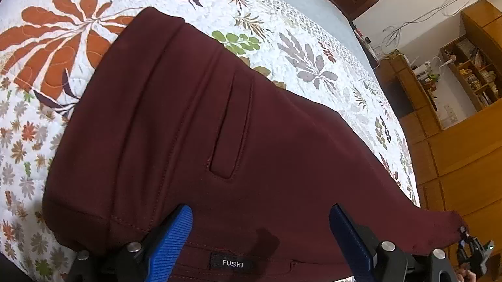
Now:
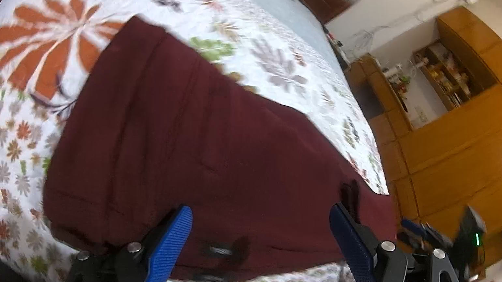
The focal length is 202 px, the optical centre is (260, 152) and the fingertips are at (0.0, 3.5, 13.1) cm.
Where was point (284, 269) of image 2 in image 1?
out of view
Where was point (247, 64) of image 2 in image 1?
[274, 58]
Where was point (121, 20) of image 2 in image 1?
[133, 14]
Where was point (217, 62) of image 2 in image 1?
[241, 56]
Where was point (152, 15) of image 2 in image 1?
[169, 9]
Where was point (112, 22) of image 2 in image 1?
[124, 17]
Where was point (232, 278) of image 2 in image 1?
out of view
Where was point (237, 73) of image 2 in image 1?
[263, 68]
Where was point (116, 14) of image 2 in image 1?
[129, 9]
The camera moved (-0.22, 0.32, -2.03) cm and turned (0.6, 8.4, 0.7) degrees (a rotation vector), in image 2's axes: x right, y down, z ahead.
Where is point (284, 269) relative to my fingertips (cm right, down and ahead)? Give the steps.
Same point in image 1: out of view, so can't triangulate
Depth ~ 19.3 cm
Right of the camera ~ 2.6 cm
Down from the camera ~ 12.9 cm
Offset = (right, down, depth) - fingertips = (2.6, 12.9, 19.3) - (0.0, 3.5, 13.1) = (2.6, 9.4, 6.2) cm
Between the fingers? no
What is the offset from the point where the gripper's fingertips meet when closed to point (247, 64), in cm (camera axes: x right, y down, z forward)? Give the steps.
Same point in image 1: (274, 58)
Lens distortion: small
Without the rotation = (274, 58) rotated by (-0.6, -8.4, -0.7) degrees = (243, 60)
Disparity in x = 243 - 247 = -4 px, too small to triangulate
Depth ~ 31.6 cm
Right of the camera ~ -2.2 cm
Down from the camera ~ -14.8 cm
Offset = (right, down, depth) - fingertips = (-2.2, -14.8, 31.6) - (0.0, 3.5, 13.1) = (-2.2, -18.3, 18.5) cm
Between the fingers? no
